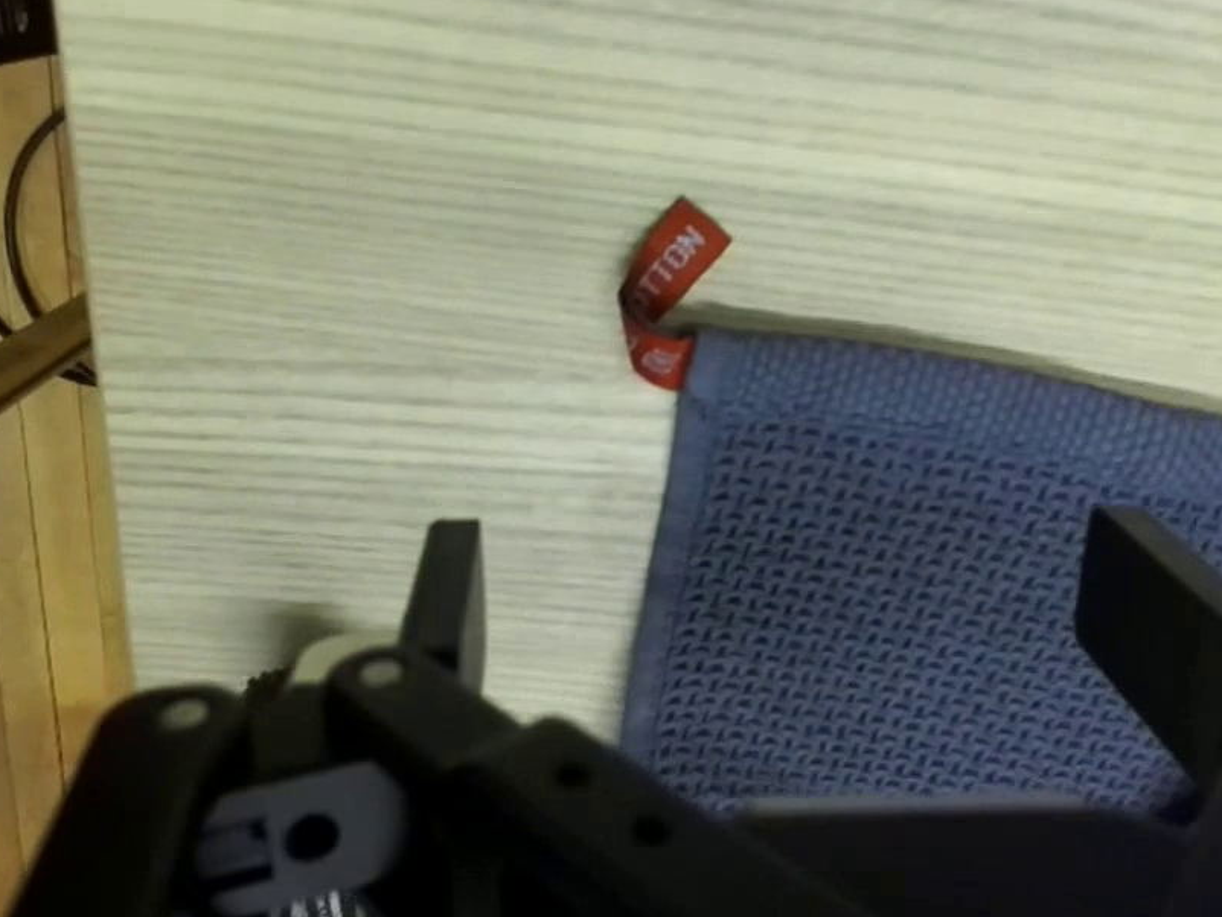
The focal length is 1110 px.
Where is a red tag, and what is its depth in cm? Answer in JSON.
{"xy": [681, 249], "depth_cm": 21.1}
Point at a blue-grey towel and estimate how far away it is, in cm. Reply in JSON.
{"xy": [858, 660], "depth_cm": 24.3}
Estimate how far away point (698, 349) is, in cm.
21.4
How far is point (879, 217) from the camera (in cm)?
20.8
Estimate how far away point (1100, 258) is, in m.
0.209
